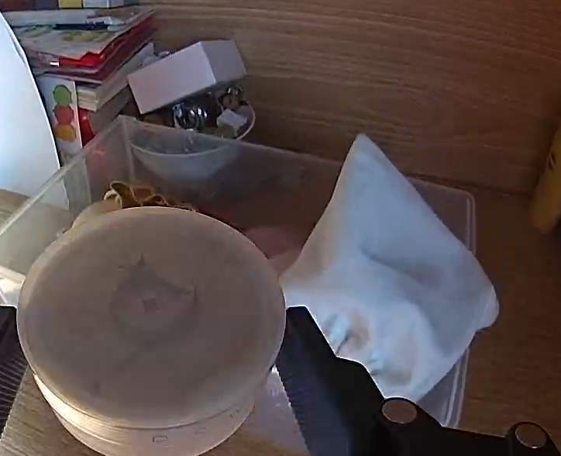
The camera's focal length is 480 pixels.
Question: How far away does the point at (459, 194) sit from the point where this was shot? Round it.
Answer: 0.28m

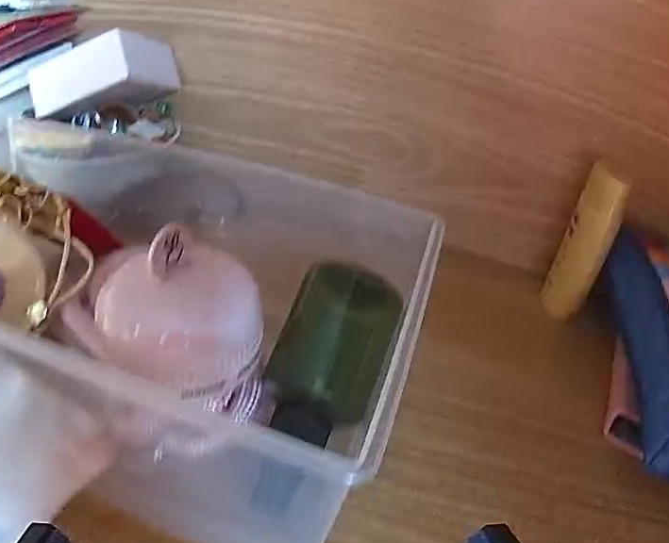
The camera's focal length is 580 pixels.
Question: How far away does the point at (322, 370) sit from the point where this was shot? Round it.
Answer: 0.21m

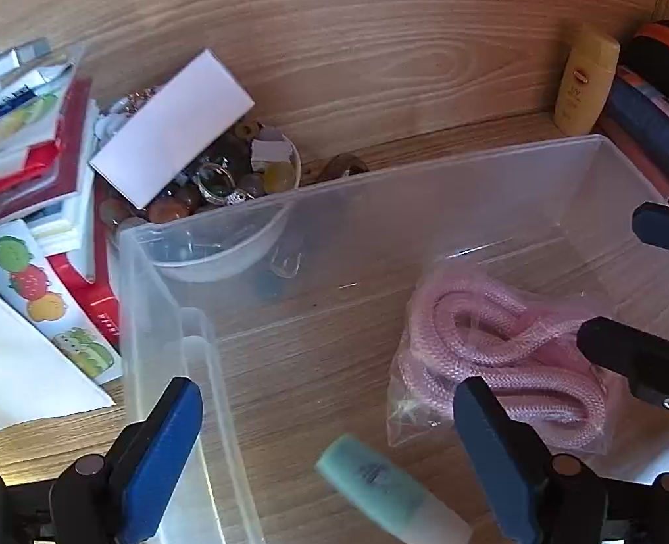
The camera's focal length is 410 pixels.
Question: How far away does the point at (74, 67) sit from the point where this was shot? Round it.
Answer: 0.12m

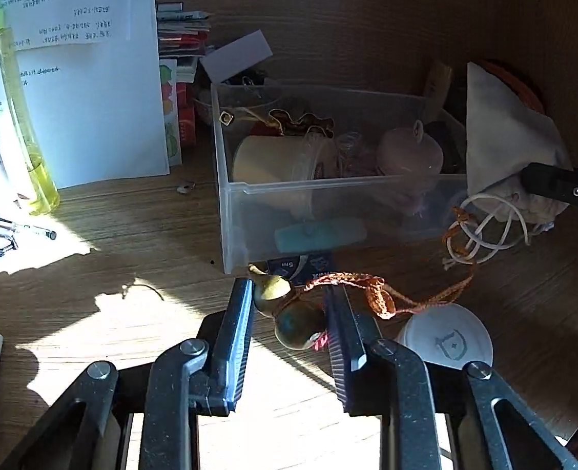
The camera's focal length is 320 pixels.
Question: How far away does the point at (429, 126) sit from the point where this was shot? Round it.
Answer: 0.28m

